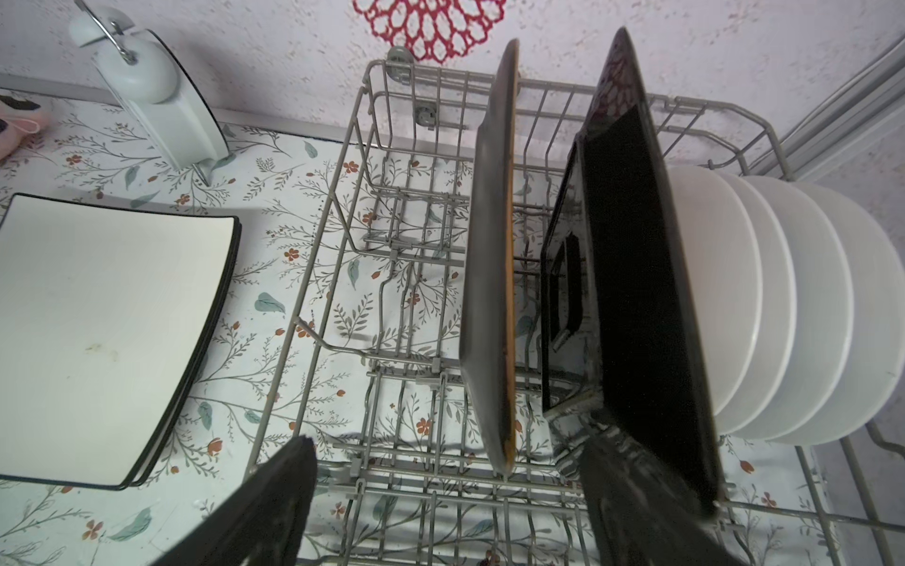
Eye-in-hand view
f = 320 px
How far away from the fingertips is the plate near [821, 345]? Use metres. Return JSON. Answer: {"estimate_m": 0.204}
